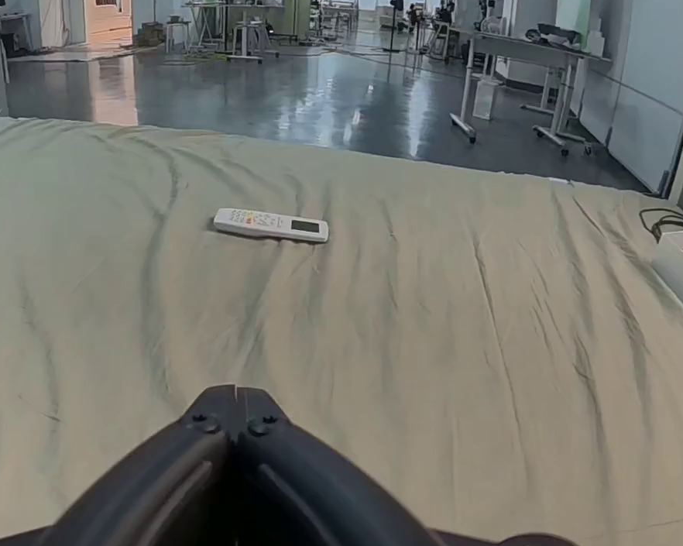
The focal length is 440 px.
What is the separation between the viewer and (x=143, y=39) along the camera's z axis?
5725 millimetres

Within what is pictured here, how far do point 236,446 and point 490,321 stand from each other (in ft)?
1.470

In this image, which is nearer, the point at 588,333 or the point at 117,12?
the point at 588,333

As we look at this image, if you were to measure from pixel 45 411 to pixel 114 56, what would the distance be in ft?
21.235

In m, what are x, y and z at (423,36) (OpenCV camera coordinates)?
(1.415, -3.525, 6.113)

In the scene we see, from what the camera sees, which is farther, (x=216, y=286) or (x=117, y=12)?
(x=117, y=12)

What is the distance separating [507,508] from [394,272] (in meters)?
0.315

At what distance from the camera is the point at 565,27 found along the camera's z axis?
340.8 cm

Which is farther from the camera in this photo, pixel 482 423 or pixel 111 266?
pixel 111 266

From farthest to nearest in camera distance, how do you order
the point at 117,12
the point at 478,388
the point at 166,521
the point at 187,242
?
the point at 117,12
the point at 187,242
the point at 478,388
the point at 166,521

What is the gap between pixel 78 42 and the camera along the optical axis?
5.805 metres

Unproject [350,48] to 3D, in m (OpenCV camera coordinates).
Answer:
(0.262, -3.378, 6.184)

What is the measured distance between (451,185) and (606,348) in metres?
0.449

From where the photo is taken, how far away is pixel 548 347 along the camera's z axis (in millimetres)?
463

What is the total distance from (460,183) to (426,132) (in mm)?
2375

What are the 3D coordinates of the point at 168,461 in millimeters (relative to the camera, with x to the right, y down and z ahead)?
(-30, 36, 73)

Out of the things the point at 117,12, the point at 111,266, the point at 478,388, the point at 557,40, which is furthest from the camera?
the point at 117,12

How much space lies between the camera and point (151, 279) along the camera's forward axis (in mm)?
470

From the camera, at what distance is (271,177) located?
0.753 m

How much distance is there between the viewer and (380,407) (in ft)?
1.232

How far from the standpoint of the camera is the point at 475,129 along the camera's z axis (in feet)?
10.621

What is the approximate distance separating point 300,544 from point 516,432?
0.351m

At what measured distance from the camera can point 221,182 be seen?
2.348 ft
